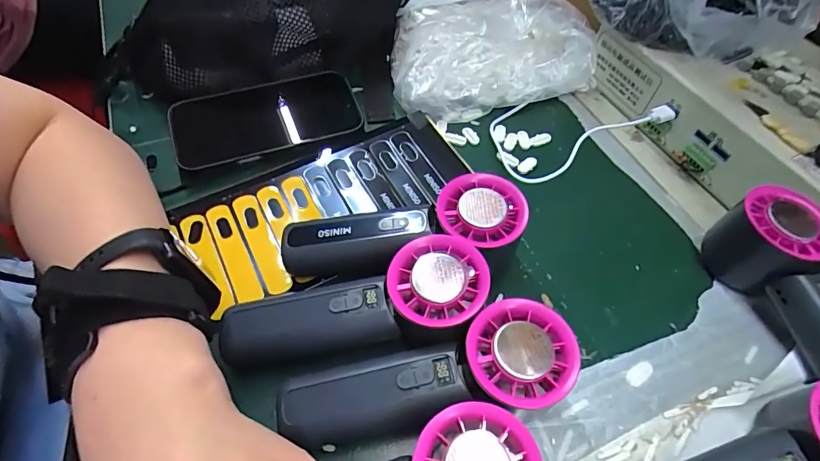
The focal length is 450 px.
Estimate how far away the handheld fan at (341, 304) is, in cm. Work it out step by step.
Opposite edges: (227, 364), (488, 267)
True size ≈ 16.2 cm
Size in the image = √((488 − 227)² + (364 − 267)²) = 278 px
Depth = focal length × true size / size in the image = 450 × 16.2 / 278 = 26.2 cm
